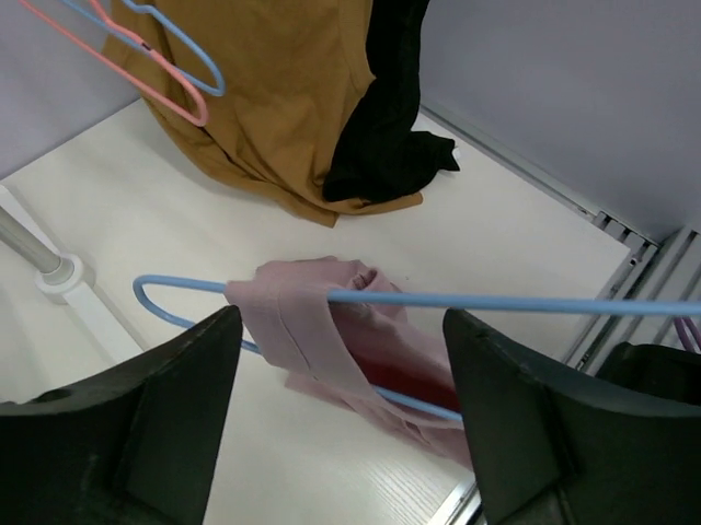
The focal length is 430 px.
[request] How far does point 59,151 lie from the point of view of this shot?
[reply] about 62.5 cm
[request] If I'm looking through this camera, how far away is the table located at 165,208?
[reply] about 58.2 cm
[request] closest to cam between point 244,213 and point 66,291?
[reply] point 66,291
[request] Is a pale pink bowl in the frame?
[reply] no
